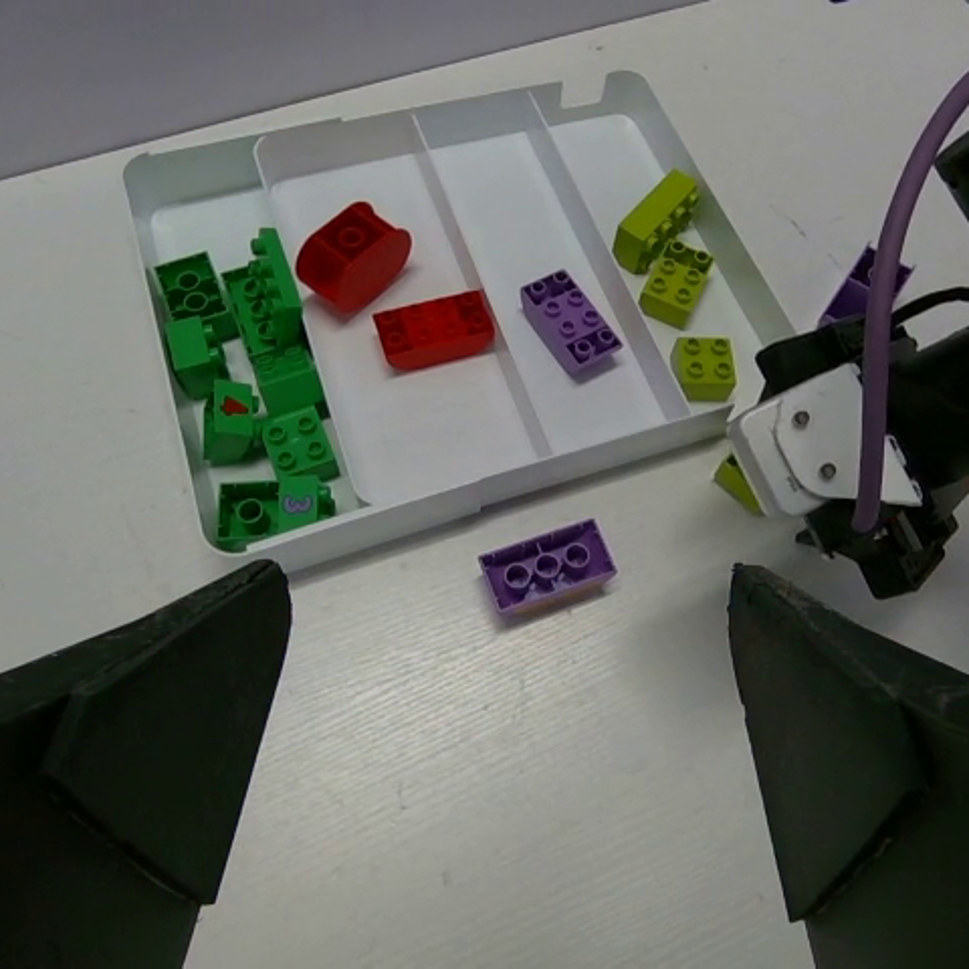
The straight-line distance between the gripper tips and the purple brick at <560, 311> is 337 millimeters.
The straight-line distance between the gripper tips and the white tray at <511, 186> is 436 millimeters.
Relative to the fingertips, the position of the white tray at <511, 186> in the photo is higher.
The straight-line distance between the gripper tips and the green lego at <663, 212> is 395 millimeters.
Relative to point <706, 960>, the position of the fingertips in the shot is higher.
